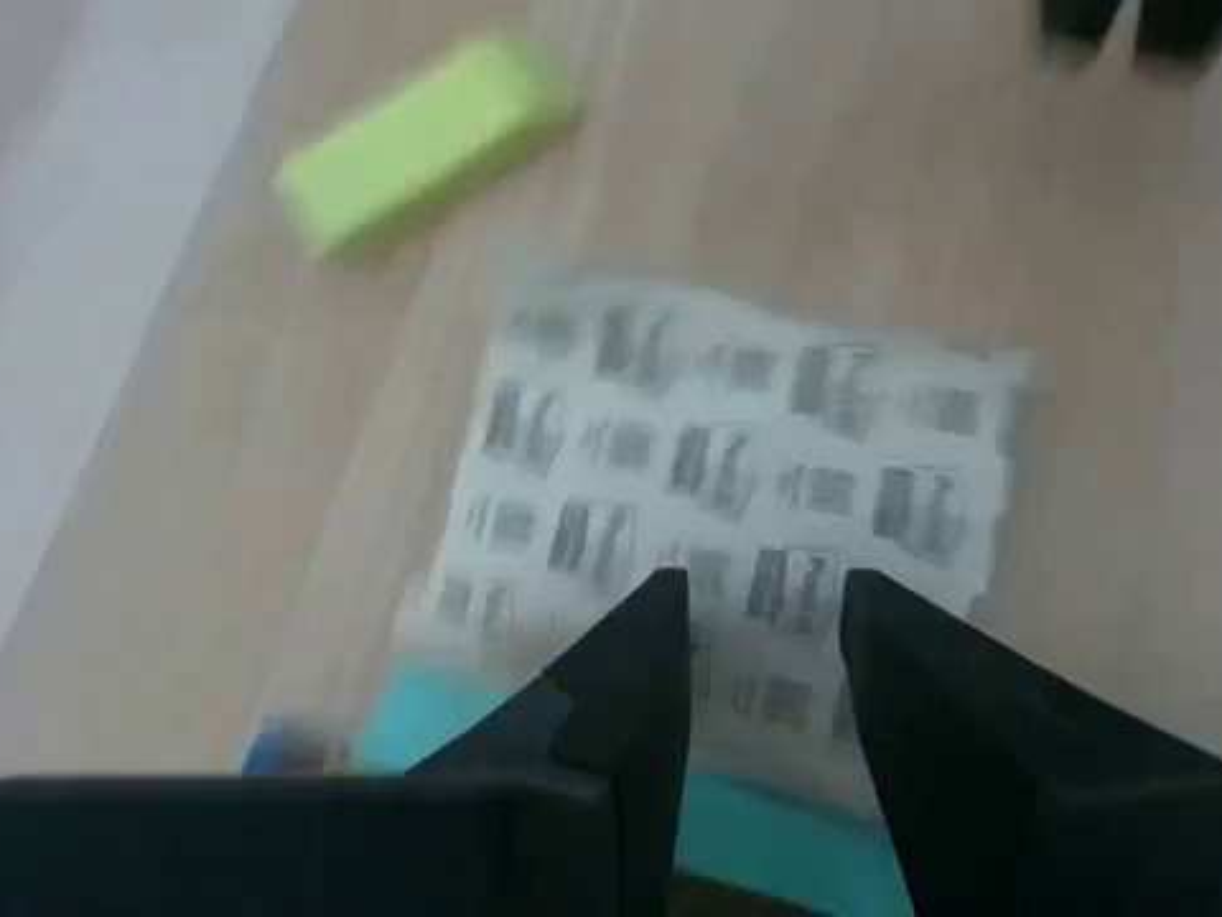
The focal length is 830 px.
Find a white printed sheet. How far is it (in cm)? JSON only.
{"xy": [737, 444], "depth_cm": 12.1}
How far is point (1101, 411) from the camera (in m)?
0.117
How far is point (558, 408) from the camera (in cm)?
12.8
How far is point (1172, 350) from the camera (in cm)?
11.7
